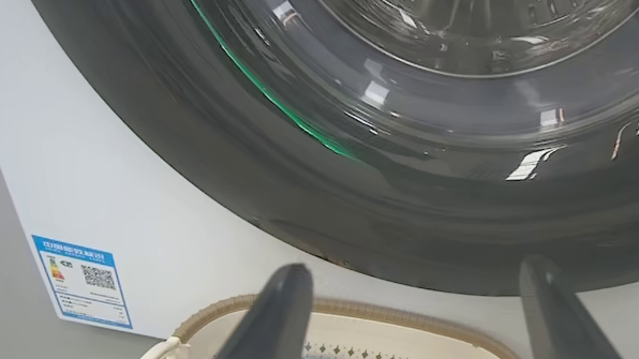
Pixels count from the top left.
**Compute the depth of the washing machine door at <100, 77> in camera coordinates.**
322 millimeters

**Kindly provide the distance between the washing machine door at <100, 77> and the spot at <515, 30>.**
244 millimeters

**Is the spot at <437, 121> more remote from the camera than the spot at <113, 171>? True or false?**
false

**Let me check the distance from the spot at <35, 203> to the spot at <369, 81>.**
271 millimeters

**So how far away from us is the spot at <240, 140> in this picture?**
330 millimeters

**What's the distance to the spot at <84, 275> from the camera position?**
488 millimeters

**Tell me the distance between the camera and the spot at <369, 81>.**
342 millimeters

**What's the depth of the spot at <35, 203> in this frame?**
442 millimeters

